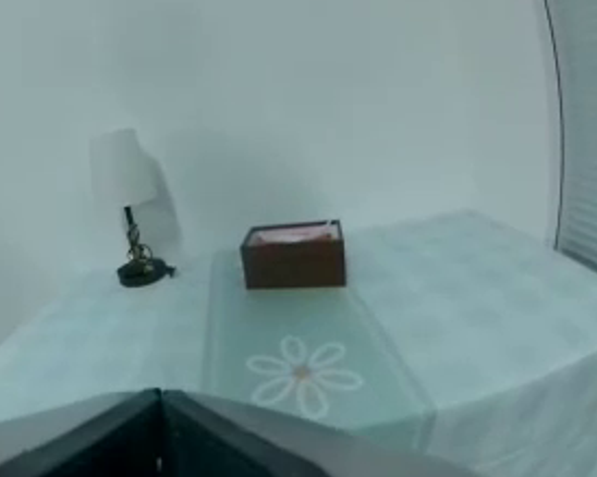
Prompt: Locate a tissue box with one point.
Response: (297, 253)

